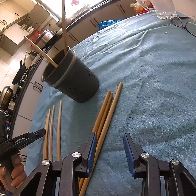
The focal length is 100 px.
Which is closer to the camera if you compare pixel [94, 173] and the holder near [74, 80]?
pixel [94, 173]
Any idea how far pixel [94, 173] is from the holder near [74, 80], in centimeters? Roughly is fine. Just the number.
16
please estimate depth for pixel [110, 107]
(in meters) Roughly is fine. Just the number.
0.18
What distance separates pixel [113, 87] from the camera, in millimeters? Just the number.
197
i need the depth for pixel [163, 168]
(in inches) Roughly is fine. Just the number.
2
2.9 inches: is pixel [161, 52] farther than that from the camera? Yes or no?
Yes.
